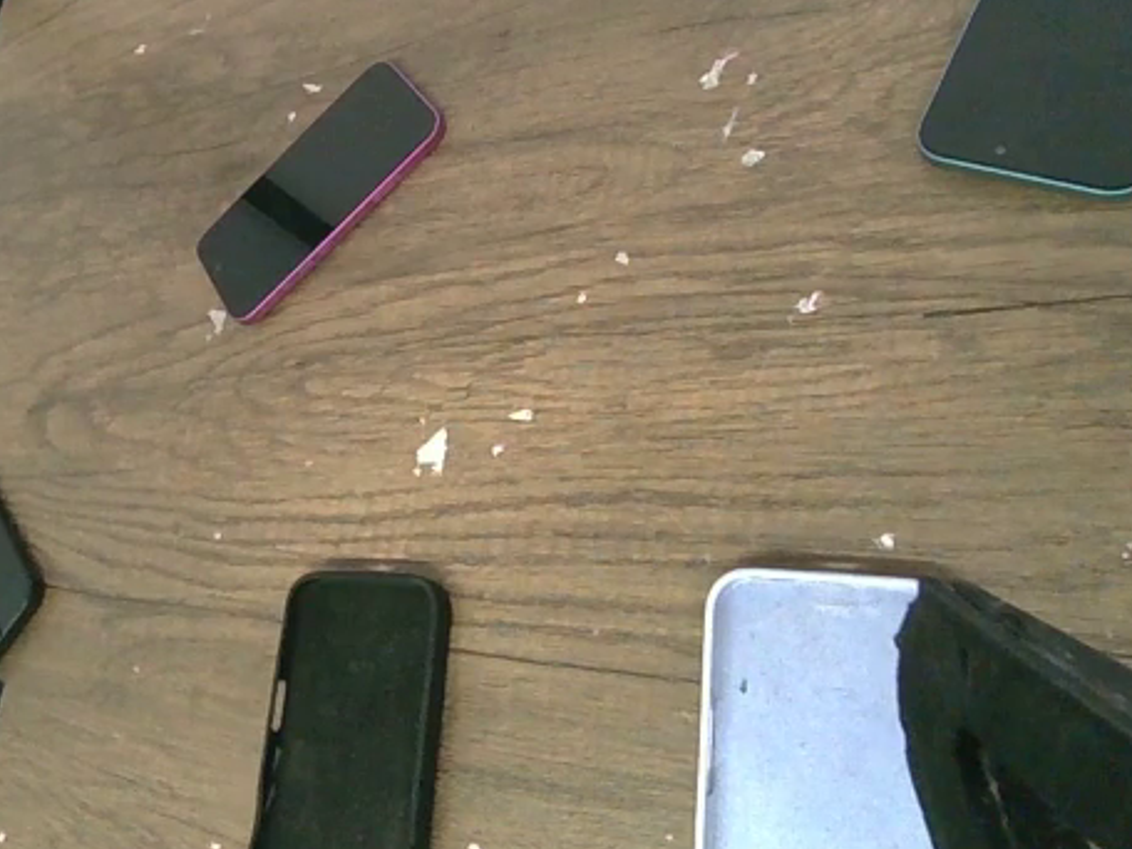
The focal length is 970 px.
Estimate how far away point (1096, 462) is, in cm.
28.1
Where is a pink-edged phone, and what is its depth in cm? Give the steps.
Location: (318, 192)
Endpoints: (216, 292), (420, 88)
Apparent size = sqrt((420 - 216)^2 + (292 - 88)^2) = 288 px
Real size: about 14.9 cm
Depth = focal length * real size / apparent size = 970 * 14.9 / 288 = 50.2 cm
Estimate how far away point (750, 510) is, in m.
0.329
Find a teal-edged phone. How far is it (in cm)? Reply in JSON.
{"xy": [1083, 8], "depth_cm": 32.3}
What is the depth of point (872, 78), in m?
0.364
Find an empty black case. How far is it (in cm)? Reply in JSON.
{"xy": [353, 726], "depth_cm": 37.6}
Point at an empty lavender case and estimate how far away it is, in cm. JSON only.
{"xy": [808, 726], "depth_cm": 29.1}
